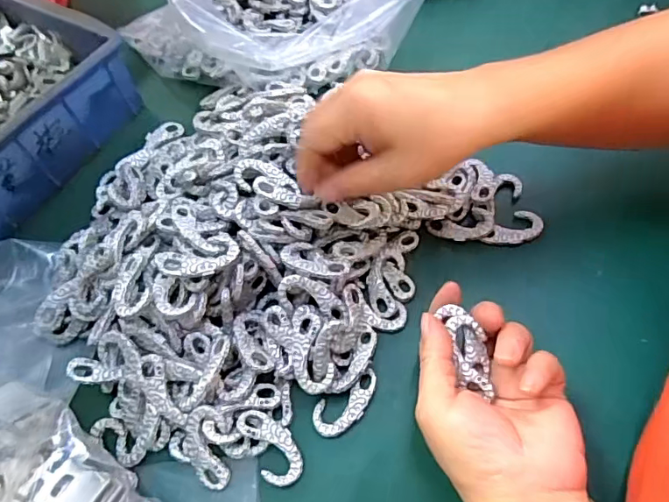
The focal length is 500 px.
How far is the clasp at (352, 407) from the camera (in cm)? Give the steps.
Edges: (312, 421), (376, 381)
True size: about 4.9 cm
Apparent size = sqrt((376 - 312)^2 + (421 - 381)^2) = 75 px
Distance from the camera = focal length * true size / apparent size = 500 * 4.9 / 75 = 32.7 cm
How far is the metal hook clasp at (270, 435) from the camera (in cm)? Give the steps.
Edges: (251, 410), (291, 485)
True size: about 5.2 cm
Apparent size = sqrt((291 - 251)^2 + (485 - 410)^2) = 85 px
Distance from the camera = focal length * true size / apparent size = 500 * 5.2 / 85 = 30.6 cm
